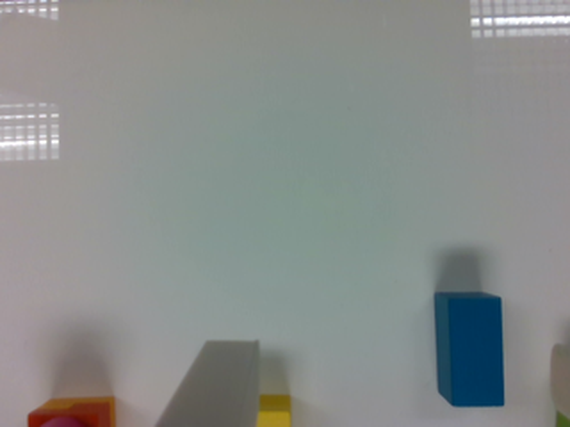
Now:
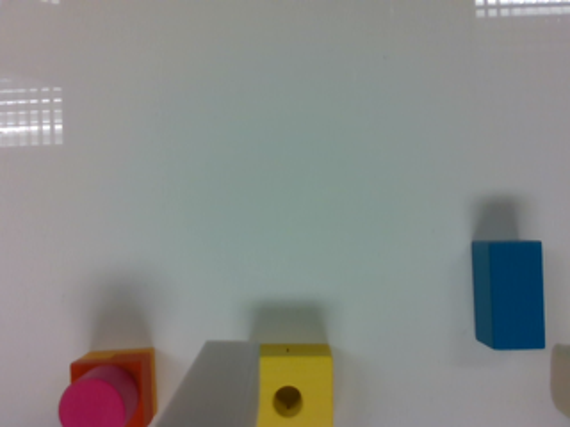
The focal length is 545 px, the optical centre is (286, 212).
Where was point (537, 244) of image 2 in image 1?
[496, 300]
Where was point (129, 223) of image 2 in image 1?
[92, 270]
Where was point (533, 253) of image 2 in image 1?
[493, 309]
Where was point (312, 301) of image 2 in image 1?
[275, 351]
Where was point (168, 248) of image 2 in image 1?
[130, 295]
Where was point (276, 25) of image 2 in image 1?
[243, 76]
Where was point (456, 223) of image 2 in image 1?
[419, 274]
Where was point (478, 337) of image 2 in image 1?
[440, 390]
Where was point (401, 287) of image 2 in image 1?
[364, 338]
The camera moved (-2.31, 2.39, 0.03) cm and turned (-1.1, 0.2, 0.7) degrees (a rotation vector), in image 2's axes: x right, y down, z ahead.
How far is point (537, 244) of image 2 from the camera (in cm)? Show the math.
In image 1: (496, 300)
Lens distortion: small
With the camera's turn undone = (496, 300) rotated by (1.1, -0.2, -0.7) degrees = (494, 287)
Parallax in x = 494 - 537 = -43 px
Pixels from centre = 494 - 286 = 208 px
Depth = (focal length * move right - pixels from centre * move ahead) / parallax = (545 * (-2.31) - 208 * 0.03) / (-43) = (-1258.95 - 6.24) / (-43) = -1265.19 / (-43) = 29.4 cm
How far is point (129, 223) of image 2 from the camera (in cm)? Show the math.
In image 1: (92, 270)
Lens distortion: small
With the camera's turn undone = (92, 270) rotated by (1.1, -0.2, -0.7) degrees = (91, 262)
Parallax in y = 262 - 223 = 39 px
Pixels from centre = 262 - 212 = 50 px
Depth = (focal length * move down - pixels from centre * move ahead) / parallax = (545 * 2.39 - 50 * 0.03) / 39 = (1302.55 - 1.5) / 39 = 1301.05 / 39 = 33.4 cm
